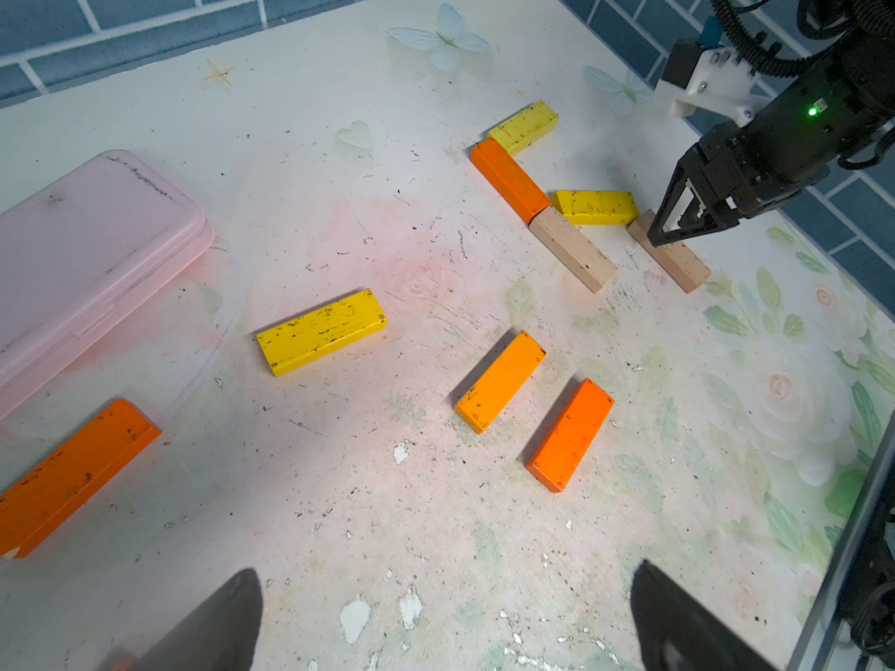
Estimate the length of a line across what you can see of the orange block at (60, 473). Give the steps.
Actual span ~ 3.3 cm
Endpoints: (46, 458), (85, 502)
Span in pixels = sqrt((85 - 46)**2 + (502 - 458)**2) = 59 px
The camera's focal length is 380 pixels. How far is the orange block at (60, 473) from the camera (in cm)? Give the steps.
Depth = focal length * actual span / span in pixels = 380 * 3.3 / 59 = 21.3 cm
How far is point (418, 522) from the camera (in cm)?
26.0
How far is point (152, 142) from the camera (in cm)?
31.1
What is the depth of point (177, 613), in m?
0.217
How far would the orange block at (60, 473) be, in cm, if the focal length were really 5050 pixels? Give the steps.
Depth = focal length * actual span / span in pixels = 5050 * 3.3 / 59 = 282.5 cm
